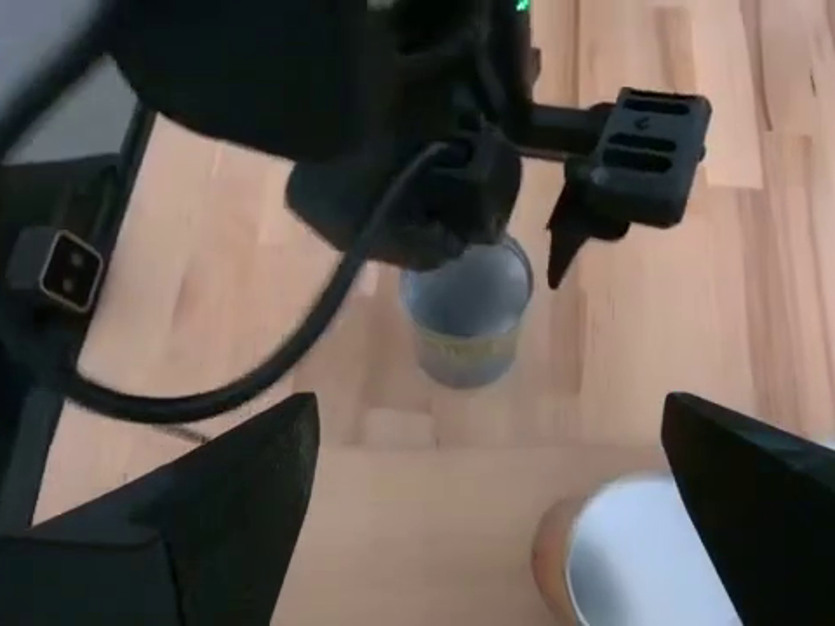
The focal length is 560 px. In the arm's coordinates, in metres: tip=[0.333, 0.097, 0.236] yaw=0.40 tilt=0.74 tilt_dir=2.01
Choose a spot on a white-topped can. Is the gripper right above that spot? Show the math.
White-topped can: at (644, 557)
Where the gripper would land: (479, 495)
Error right in the image ≈ 0.057 m
Error up in the image ≈ -0.029 m
Image right, in the arm's axes = (cos(yaw), sin(yaw)) = (cos(0.40), sin(0.40)) = (0.921, 0.389)
Image up, in the arm's axes = (-sin(yaw), cos(yaw)) = (-0.389, 0.921)
Move = error right × image right + error up × image up = 0.057 × (0.921, 0.389) + (-0.029) × (-0.389, 0.921) = (0.064, -0.005) m
New position = tip + move = (0.333, 0.097) + (0.064, -0.005) = (0.397, 0.092) m
Distance to move = √(0.064² + (-0.005)²) = 0.064 m
Lined up (within 0.02 m)? 0.064 ≥ 0.02, so no
